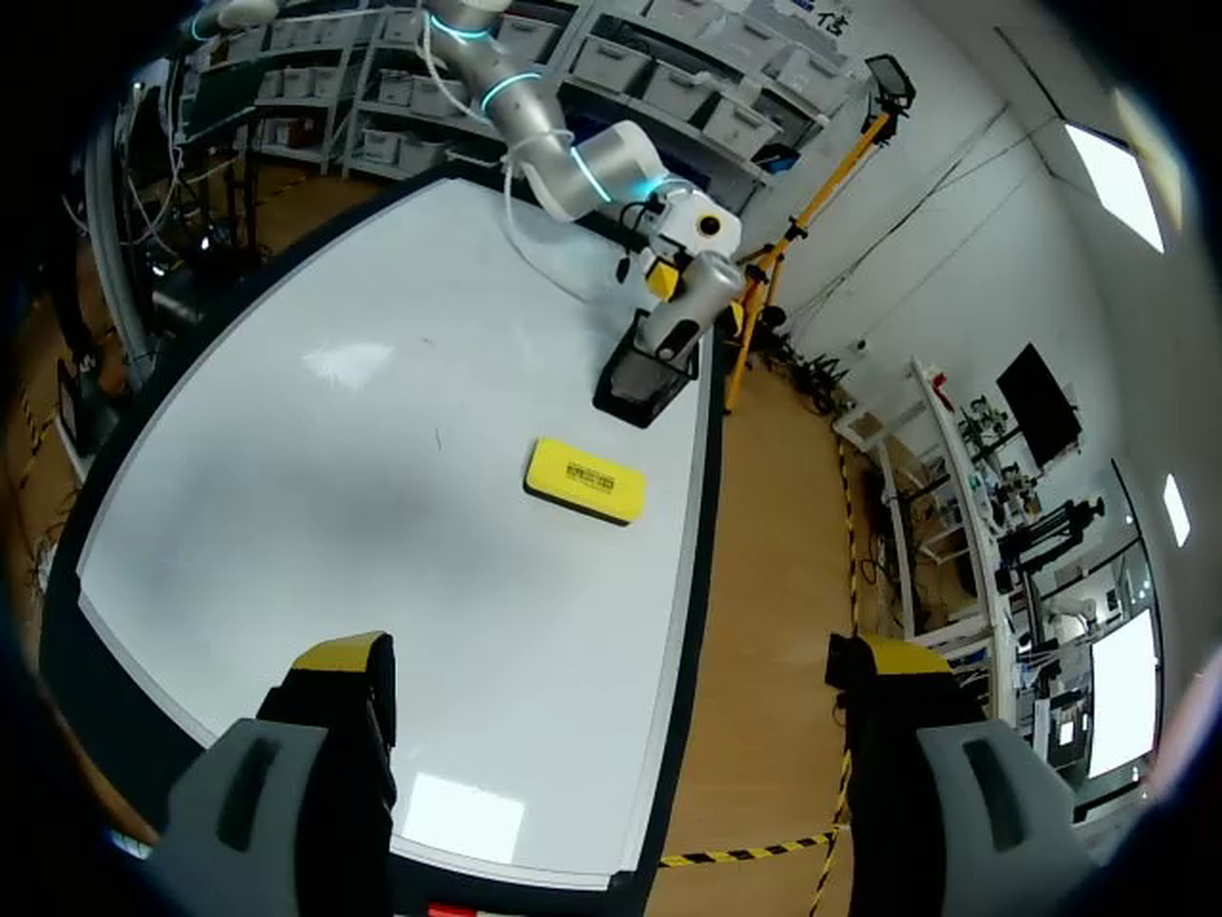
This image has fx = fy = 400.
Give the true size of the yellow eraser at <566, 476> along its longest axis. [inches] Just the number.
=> 4.2
